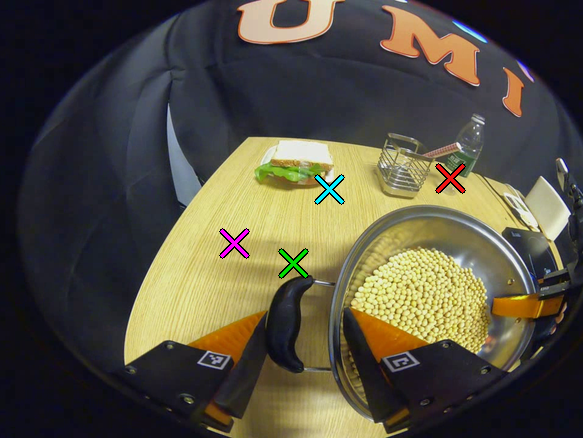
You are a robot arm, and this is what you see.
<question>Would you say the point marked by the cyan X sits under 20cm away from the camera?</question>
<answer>No</answer>
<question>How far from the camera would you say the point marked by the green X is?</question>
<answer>About 21.0cm</answer>
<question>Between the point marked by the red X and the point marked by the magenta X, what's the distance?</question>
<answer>About 44.7cm</answer>
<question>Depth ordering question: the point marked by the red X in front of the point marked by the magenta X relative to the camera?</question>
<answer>No</answer>
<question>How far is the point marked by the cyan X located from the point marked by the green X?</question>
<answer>About 16.6cm</answer>
